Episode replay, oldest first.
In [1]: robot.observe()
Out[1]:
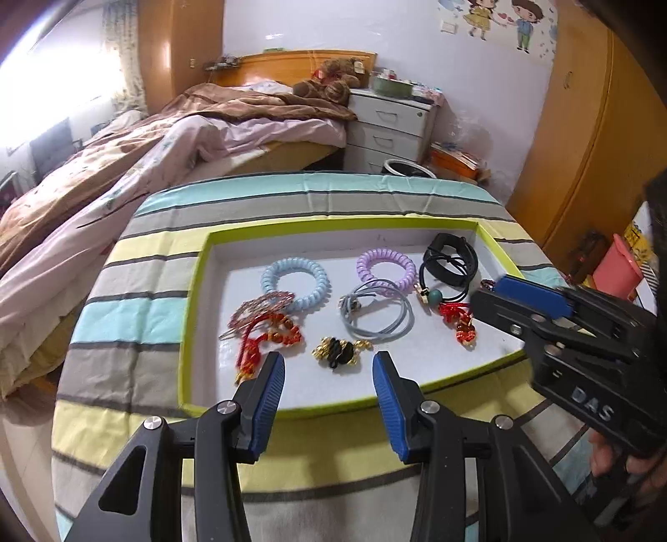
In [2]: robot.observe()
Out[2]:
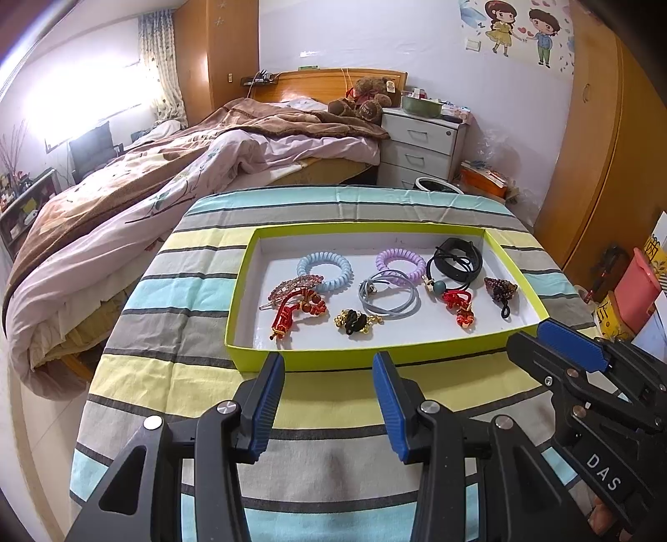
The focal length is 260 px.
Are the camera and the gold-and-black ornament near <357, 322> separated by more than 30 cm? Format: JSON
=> {"answer": false}
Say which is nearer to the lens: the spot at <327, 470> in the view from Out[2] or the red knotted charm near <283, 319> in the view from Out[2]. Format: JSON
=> {"answer": "spot at <327, 470> in the view from Out[2]"}
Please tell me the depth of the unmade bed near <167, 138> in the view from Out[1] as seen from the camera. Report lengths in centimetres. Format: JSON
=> {"answer_cm": 47.7}
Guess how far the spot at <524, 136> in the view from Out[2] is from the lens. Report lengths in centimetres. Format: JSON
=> {"answer_cm": 97.8}
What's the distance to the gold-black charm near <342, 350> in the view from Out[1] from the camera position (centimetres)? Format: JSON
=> {"answer_cm": 15.8}
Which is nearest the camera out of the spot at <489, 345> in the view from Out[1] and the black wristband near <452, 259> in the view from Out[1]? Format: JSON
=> {"answer": "spot at <489, 345> in the view from Out[1]"}
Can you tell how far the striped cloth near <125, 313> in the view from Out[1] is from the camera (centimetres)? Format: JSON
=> {"answer_cm": 16.9}
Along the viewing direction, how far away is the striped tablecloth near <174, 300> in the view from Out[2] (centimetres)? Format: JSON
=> {"answer_cm": 22.2}
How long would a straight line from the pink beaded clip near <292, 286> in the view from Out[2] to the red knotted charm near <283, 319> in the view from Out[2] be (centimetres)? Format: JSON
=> {"answer_cm": 3.3}
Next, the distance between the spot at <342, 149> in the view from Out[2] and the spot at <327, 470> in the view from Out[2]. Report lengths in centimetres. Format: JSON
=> {"answer_cm": 110.2}
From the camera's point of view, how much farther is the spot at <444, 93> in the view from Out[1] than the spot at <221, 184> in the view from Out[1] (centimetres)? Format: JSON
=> {"answer_cm": 74.7}
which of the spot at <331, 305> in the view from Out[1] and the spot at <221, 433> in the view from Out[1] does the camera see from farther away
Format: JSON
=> {"answer": "spot at <331, 305> in the view from Out[1]"}
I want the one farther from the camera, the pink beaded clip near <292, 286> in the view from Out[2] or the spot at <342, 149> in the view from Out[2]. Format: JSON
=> {"answer": "spot at <342, 149> in the view from Out[2]"}
